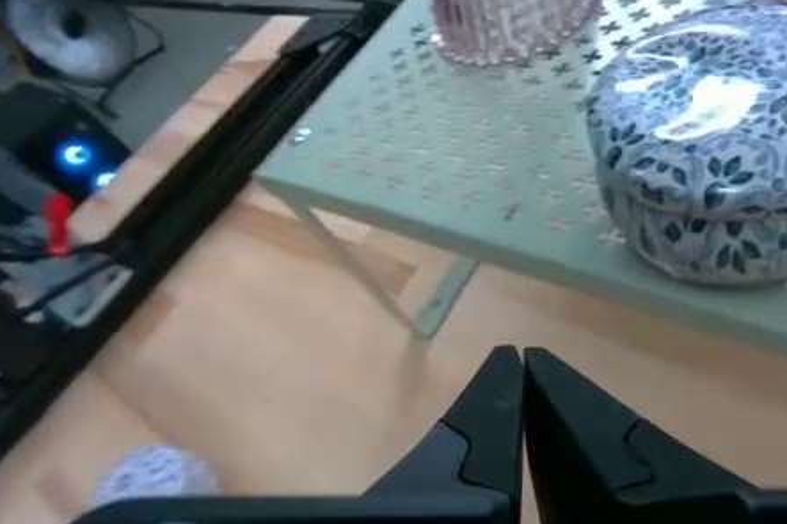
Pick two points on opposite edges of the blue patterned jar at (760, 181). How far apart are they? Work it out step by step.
Actual size ≈ 6.3 cm
Edges: (735, 5), (775, 280)
Size in the image = √((775 - 735)² + (280 - 5)²) = 278 px
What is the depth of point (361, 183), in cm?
20.6
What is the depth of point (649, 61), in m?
0.13
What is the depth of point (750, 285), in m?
0.14
